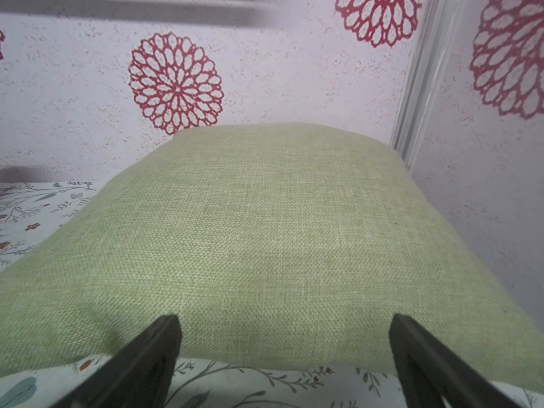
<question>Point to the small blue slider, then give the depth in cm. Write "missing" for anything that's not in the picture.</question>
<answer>missing</answer>
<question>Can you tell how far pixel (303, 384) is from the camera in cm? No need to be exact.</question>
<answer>19</answer>
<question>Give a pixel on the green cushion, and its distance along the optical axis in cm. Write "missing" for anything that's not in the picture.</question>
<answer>(260, 230), 17 cm</answer>
